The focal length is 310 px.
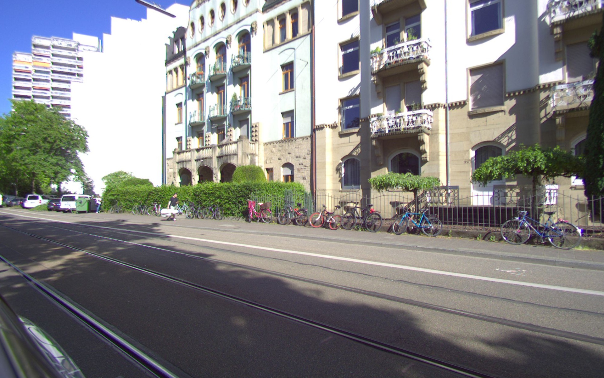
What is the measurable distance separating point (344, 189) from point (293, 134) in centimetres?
732

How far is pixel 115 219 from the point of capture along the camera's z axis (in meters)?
21.8

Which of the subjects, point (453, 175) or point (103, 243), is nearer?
point (103, 243)

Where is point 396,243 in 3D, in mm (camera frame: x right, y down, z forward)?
(2876, 1573, 9110)

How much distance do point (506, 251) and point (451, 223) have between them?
4386 mm

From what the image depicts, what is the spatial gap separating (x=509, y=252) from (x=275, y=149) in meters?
17.5

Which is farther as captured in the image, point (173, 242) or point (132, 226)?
point (132, 226)

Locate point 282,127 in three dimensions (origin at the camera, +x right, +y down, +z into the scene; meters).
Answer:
(-1.09, -4.34, 23.22)

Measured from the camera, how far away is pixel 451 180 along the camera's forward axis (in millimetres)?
15719

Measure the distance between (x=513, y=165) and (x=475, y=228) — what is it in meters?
2.21

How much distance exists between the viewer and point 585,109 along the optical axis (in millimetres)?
11581

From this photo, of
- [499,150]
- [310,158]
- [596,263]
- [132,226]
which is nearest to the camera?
[596,263]

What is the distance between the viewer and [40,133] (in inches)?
1573

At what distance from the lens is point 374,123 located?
1758cm

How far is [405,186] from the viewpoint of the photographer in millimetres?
12781

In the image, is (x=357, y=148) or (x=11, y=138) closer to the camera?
(x=357, y=148)

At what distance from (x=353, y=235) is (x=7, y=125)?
57173 mm

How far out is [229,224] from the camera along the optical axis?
15.8 m

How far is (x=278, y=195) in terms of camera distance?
17.8 metres

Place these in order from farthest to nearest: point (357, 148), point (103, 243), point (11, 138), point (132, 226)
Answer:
point (11, 138) → point (357, 148) → point (132, 226) → point (103, 243)

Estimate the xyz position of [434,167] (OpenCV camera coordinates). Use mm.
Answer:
(6935, -1005, 15858)

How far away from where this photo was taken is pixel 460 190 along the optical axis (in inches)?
502

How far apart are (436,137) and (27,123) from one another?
56.1 meters
